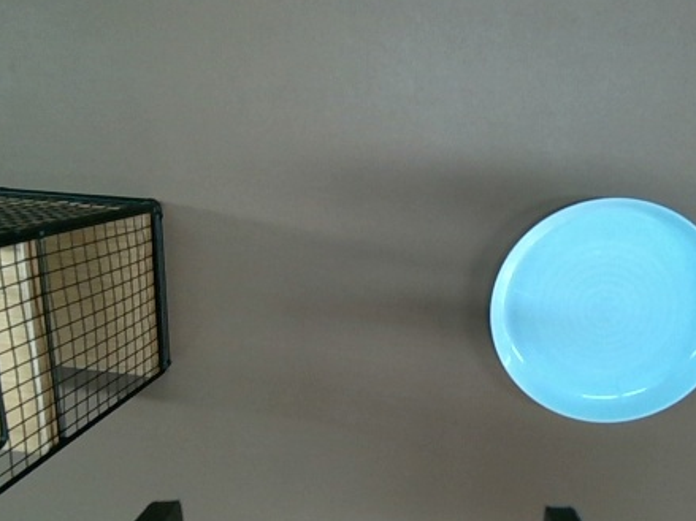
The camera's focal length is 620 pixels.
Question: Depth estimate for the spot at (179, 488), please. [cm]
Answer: 61.3 centimeters

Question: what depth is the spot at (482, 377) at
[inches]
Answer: 20.3 inches

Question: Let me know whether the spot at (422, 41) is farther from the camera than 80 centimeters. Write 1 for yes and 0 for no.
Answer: 0

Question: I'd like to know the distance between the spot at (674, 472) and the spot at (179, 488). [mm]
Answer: 466 millimeters

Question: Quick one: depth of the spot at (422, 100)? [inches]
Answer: 18.9 inches

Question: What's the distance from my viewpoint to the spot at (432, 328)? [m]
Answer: 0.518 meters

